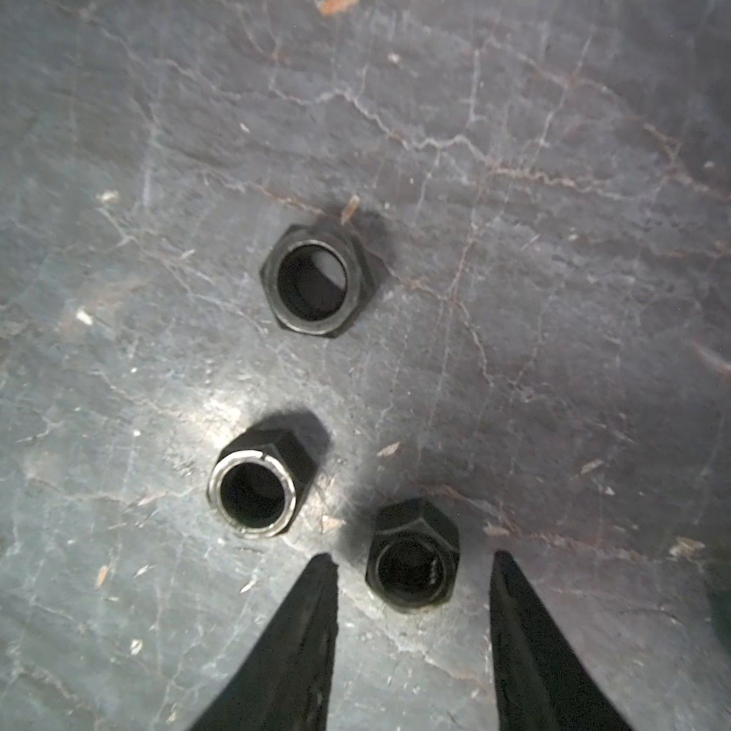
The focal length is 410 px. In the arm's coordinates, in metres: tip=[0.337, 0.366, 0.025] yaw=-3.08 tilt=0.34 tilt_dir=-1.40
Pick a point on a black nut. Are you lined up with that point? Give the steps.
Black nut: pixel (413, 559)
Spot straight below the gripper: (416, 587)
Gap right in the image ≈ -0.001 m
Gap up in the image ≈ 0.004 m
Image right, in the arm's axes = (cos(yaw), sin(yaw)) = (cos(-3.08), sin(-3.08)) = (-0.998, -0.062)
Image up, in the arm's axes = (-sin(yaw), cos(yaw)) = (0.062, -0.998)
Move = gap right · image right + gap up · image up = -0.001 · (-0.998, -0.062) + 0.004 · (0.062, -0.998) = (0.001, -0.004) m
New position = tip + move = (0.337, 0.366) + (0.001, -0.004) = (0.338, 0.362) m
Length of the move = √(0.001² + (-0.004)²) = 0.004 m
Lined up (within 0.02 m)? 0.004 < 0.02, so yes
